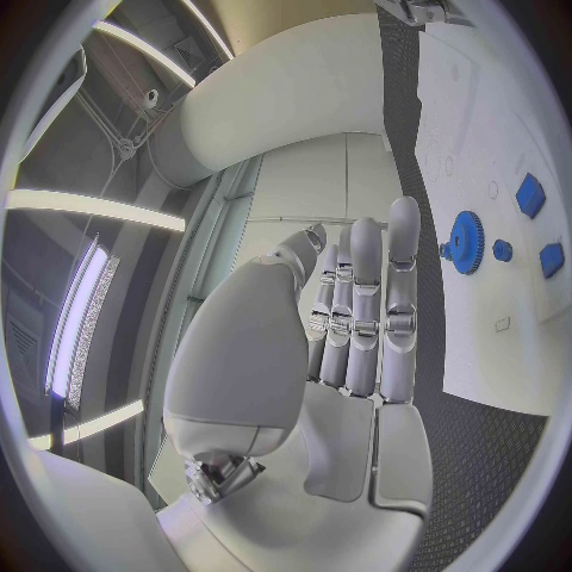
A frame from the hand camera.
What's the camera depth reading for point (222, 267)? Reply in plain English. Point (222, 267) appears at a camera distance of 165 cm.
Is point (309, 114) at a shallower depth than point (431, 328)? no
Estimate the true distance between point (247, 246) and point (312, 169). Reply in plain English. Point (312, 169) lies at a distance from point (247, 246) of about 74 cm.
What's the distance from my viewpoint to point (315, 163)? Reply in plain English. Point (315, 163) appears at a camera distance of 120 cm.
